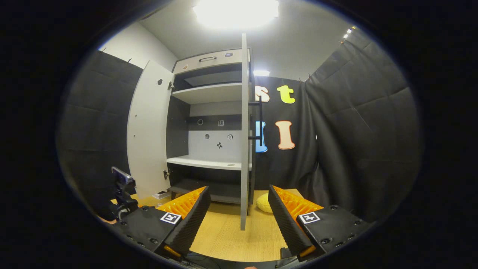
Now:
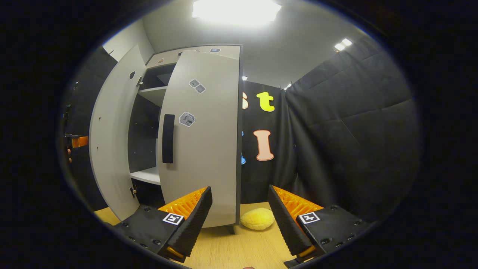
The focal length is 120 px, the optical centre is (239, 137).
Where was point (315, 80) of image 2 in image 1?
[328, 72]
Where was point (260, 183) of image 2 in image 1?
[281, 171]
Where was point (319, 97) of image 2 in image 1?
[333, 87]
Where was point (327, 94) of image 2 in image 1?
[339, 84]
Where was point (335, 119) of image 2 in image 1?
[348, 107]
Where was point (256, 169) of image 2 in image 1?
[278, 157]
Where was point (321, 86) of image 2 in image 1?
[334, 76]
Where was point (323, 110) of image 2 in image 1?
[337, 100]
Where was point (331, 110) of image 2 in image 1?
[344, 99]
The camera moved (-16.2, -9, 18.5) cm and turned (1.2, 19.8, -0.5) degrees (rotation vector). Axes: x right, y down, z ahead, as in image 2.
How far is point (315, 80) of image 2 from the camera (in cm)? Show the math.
Same point in image 1: (328, 72)
Lens distortion: too large to triangulate
Depth by eye ≈ 91.5 cm
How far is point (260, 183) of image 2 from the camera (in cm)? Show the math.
Same point in image 1: (281, 171)
Lens distortion: too large to triangulate
Depth by eye ≈ 96.4 cm
